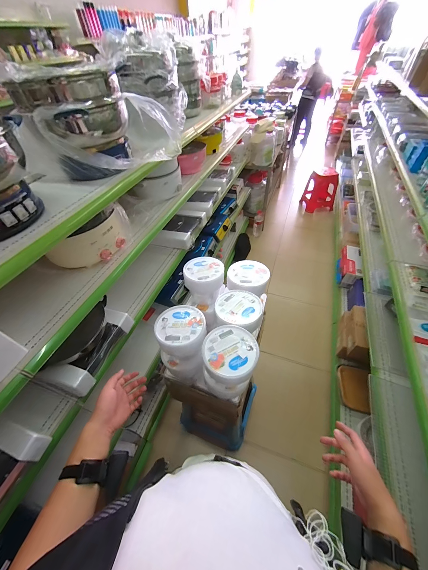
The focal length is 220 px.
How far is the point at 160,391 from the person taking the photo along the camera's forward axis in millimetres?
1424

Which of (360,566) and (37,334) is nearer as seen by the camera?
(360,566)

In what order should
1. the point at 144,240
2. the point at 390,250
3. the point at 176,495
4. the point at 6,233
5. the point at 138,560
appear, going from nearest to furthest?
1. the point at 138,560
2. the point at 176,495
3. the point at 6,233
4. the point at 144,240
5. the point at 390,250

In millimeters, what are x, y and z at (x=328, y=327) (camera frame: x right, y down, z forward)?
(943, 353, 1839)

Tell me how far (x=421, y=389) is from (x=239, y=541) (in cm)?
91.1

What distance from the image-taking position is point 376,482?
16.82 inches

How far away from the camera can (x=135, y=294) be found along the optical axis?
1.129 metres

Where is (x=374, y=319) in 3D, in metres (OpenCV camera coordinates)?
(0.934, 0.202, 1.302)

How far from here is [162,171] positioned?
104.4cm

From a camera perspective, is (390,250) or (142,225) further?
(390,250)

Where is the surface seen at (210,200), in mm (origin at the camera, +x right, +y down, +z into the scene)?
(-25, -591, 1563)

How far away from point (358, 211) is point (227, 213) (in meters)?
1.287

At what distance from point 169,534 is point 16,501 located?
746 millimetres

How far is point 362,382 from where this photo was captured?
134.0 centimetres

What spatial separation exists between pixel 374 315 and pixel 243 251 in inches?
55.15

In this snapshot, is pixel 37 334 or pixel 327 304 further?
pixel 327 304

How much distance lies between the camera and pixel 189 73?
1188 mm

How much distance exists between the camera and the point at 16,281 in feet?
2.470

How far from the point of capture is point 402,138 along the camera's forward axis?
61.29 inches

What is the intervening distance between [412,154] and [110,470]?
2.021 m

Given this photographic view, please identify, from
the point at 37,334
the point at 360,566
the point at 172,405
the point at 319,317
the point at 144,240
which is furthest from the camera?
the point at 319,317

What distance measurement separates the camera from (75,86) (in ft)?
2.106

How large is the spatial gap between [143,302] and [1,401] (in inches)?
23.91
